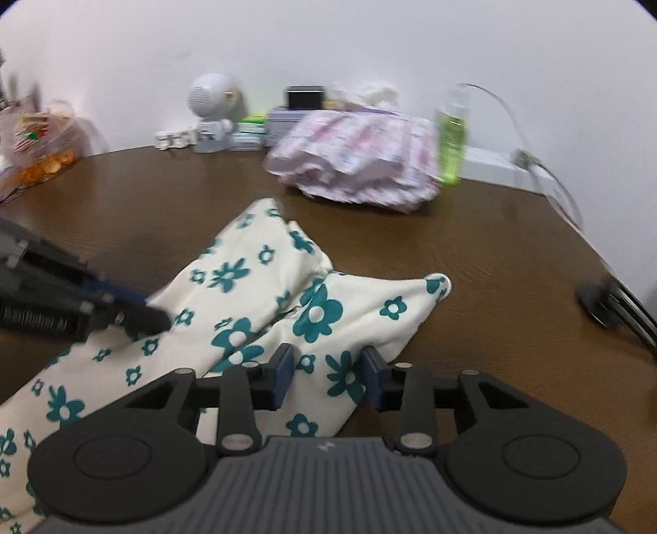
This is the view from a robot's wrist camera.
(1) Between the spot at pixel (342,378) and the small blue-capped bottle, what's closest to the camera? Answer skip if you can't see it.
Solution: skip
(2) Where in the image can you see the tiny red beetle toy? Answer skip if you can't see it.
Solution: skip
(3) Point to the green bottle. Answer skip if you can't see it.
Solution: (452,136)
